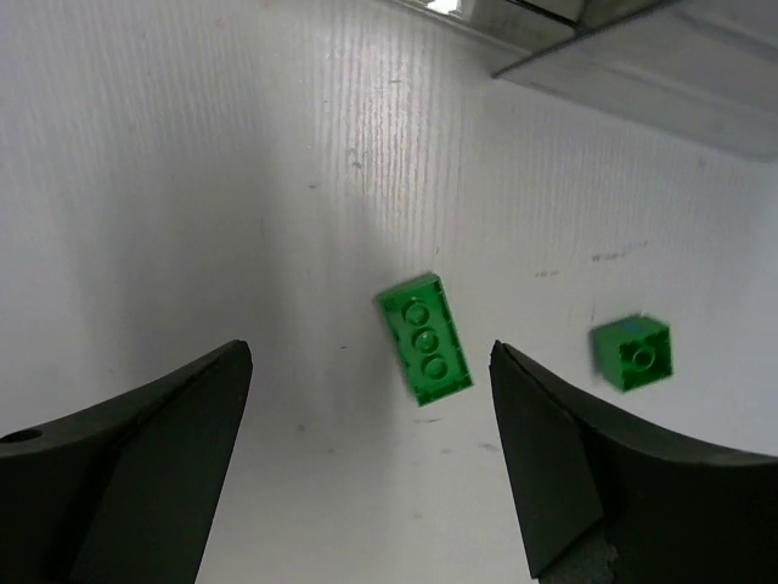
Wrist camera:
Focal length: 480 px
At what distance from the camera does the long green brick at pixel (424, 338) appear?
Answer: It's roughly 9.7 in from the lens.
My fingers vs the long green brick at pixel (424, 338): how far apart, left to right?
Answer: Around 1.0 in to the right.
How far forward, along the gripper's axis, is the small green brick at pixel (632, 352) from the tips of the jaws?
Answer: Approx. 2.3 in.
